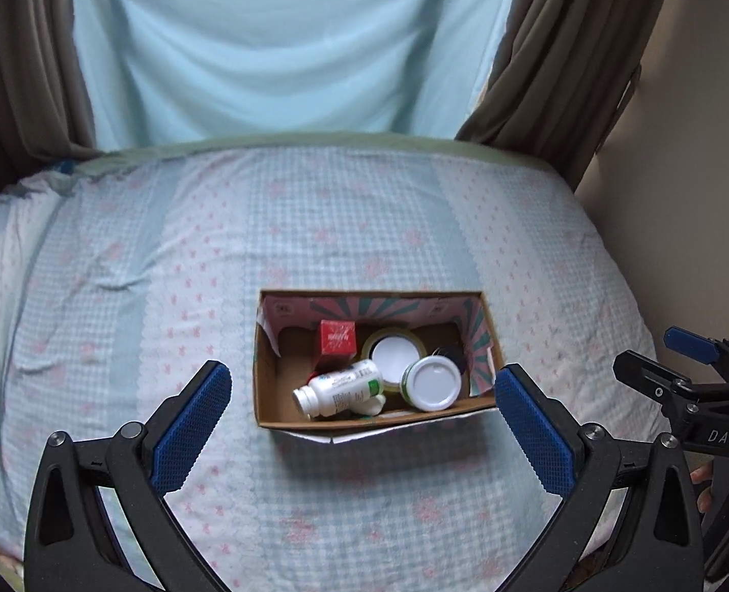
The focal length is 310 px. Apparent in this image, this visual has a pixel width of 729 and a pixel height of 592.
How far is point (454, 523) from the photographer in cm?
35.2

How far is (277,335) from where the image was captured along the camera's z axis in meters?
0.447

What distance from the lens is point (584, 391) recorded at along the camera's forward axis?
482 millimetres

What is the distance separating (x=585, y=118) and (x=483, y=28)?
44.5cm

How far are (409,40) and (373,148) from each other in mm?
395

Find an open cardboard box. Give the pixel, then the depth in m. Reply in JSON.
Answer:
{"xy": [268, 372], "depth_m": 0.381}

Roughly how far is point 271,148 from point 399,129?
20.44 inches

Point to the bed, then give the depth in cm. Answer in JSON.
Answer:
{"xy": [161, 249], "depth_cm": 49.1}

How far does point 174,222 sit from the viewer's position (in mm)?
525

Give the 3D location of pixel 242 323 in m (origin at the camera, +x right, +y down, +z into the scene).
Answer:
(-0.188, 0.044, 0.459)

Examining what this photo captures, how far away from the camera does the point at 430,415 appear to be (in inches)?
13.49

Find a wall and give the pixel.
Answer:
[670,194]

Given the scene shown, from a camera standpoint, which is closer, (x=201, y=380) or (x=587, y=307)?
(x=201, y=380)

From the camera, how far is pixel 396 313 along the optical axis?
0.450 m

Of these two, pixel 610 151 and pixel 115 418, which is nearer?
pixel 115 418

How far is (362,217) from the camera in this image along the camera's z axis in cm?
59.4

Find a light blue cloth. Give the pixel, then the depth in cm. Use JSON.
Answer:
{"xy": [288, 56], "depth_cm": 67.7}

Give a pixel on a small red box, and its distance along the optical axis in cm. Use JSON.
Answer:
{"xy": [336, 338], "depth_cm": 36.5}

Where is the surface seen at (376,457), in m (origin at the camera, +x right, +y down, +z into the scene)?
(0.016, 0.225, 0.396)

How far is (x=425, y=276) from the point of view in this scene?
1.809 feet

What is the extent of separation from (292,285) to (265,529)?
0.381 m

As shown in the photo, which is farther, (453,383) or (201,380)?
(453,383)

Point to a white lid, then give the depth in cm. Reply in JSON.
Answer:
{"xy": [430, 384], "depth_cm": 36.5}
